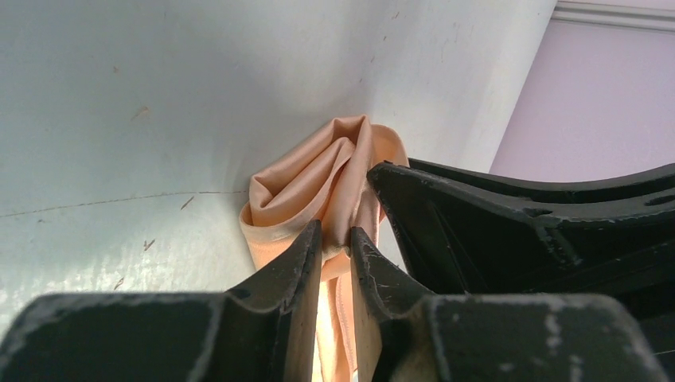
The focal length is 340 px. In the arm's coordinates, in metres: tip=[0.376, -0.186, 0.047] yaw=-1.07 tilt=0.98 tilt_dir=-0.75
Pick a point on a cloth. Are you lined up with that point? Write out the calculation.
Cloth: pixel (313, 187)
Going straight down, the gripper lands at: (335, 233)
Offset right in the image ≈ 0.006 m (measured parallel to the ground, though from here the point appears left of the landing spot)
Offset up in the image ≈ 0.014 m
Image right, in the arm's axes = (cos(yaw), sin(yaw)) = (cos(-1.07), sin(-1.07)) = (0.480, -0.877)
Image up, in the arm's axes = (-sin(yaw), cos(yaw)) = (0.877, 0.480)
Move = offset right × image right + offset up × image up = 0.006 × (0.480, -0.877) + 0.014 × (0.877, 0.480) = (0.015, 0.001) m
Goal = tip + move = (0.376, -0.186) + (0.015, 0.001) = (0.391, -0.185) m
Distance to move = √(0.015² + 0.001²) = 0.015 m
Lined up (within 0.02 m)? 0.015 < 0.02, so yes
